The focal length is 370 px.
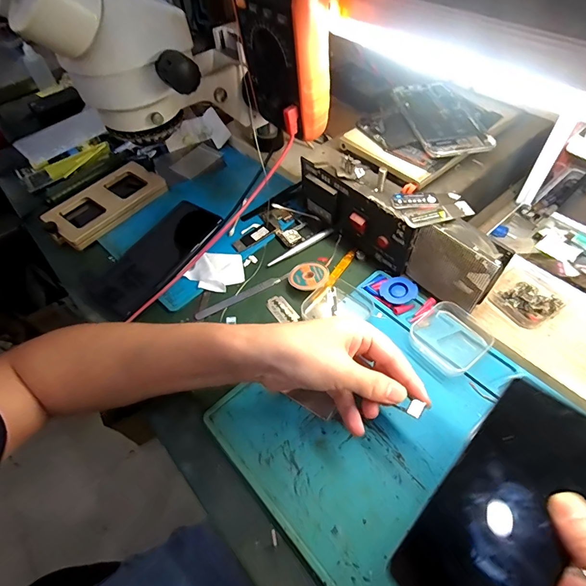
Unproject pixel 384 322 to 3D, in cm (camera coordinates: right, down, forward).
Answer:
(9.6, 3.1, 38.6)

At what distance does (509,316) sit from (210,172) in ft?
1.452

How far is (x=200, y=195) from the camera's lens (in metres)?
0.517

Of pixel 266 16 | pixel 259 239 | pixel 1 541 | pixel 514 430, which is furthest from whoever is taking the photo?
pixel 1 541

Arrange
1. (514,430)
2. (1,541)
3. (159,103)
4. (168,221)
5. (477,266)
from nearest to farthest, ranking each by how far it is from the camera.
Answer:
(514,430) < (477,266) < (159,103) < (168,221) < (1,541)

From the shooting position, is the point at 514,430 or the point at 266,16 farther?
the point at 266,16

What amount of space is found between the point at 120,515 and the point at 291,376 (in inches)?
39.11

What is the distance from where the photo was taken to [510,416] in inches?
10.10

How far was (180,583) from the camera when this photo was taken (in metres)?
0.425

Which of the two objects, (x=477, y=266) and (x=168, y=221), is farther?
(x=168, y=221)

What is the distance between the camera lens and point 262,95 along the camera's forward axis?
363 millimetres

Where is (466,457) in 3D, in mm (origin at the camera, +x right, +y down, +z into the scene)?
(120, 113, 255)

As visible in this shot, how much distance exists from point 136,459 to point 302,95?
3.577 feet

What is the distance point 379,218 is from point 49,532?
118.0 cm

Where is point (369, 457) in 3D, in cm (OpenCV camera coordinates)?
(6.4, 13.9, 31.1)

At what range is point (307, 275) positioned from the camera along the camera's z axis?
0.425 meters

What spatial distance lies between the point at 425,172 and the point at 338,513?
0.316m

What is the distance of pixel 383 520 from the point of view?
283mm

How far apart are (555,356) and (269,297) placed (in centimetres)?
29.6

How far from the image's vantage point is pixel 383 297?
0.398 m

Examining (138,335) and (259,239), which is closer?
(138,335)

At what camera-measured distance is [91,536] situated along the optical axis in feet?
3.141

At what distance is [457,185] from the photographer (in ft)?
1.255
